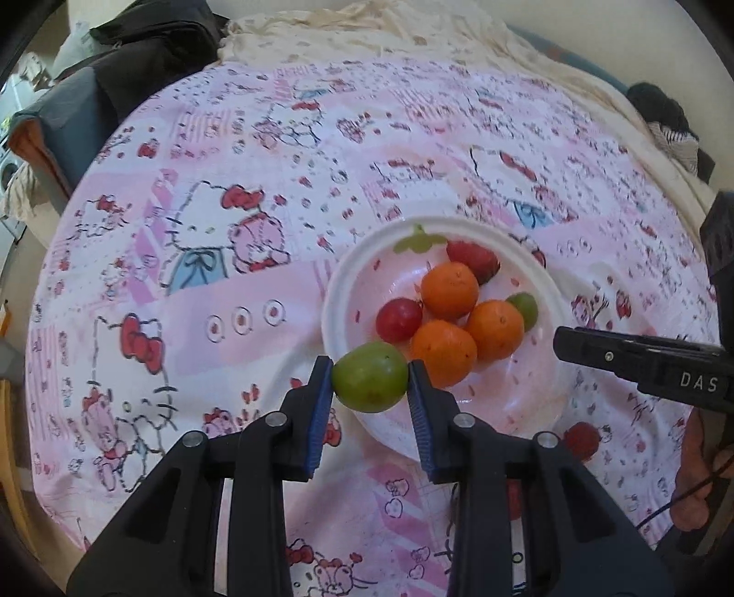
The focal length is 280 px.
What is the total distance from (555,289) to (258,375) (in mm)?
242

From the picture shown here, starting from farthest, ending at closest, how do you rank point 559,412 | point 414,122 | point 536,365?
1. point 414,122
2. point 536,365
3. point 559,412

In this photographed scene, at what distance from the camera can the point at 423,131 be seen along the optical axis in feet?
1.053

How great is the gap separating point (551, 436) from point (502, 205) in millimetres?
245

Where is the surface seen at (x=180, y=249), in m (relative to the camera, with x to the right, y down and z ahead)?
(-0.152, -0.036, 0.189)

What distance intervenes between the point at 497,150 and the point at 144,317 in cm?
41.8

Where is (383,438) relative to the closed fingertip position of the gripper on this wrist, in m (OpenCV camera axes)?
(0.008, 0.043, 0.009)

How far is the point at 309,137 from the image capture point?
0.293m

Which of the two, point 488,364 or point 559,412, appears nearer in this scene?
point 559,412

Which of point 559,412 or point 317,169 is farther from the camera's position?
point 317,169

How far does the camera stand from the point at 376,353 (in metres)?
0.110

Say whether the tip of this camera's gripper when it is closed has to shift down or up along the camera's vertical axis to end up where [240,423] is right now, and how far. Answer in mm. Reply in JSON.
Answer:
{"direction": "down", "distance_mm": 47}

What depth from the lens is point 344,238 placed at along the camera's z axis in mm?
217

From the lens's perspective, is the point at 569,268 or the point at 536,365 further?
the point at 569,268

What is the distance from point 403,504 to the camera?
0.136m

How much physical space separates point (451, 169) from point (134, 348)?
0.332 meters

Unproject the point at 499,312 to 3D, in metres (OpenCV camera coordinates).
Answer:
(0.089, 0.012, 0.178)

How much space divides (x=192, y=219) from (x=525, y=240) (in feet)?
0.983

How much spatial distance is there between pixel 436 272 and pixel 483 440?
0.142 meters

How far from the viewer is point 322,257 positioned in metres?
0.203

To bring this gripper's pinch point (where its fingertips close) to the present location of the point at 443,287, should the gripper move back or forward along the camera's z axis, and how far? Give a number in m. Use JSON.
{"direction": "forward", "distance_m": 0.058}

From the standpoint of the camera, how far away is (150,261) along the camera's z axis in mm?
176

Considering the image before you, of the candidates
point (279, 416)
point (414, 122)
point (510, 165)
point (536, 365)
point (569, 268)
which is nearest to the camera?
point (279, 416)

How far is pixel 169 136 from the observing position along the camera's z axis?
0.785 ft

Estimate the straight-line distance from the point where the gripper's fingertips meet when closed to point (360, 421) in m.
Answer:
0.037

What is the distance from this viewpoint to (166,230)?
0.646 feet

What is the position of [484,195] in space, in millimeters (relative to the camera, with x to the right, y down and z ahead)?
(112, -96, 245)
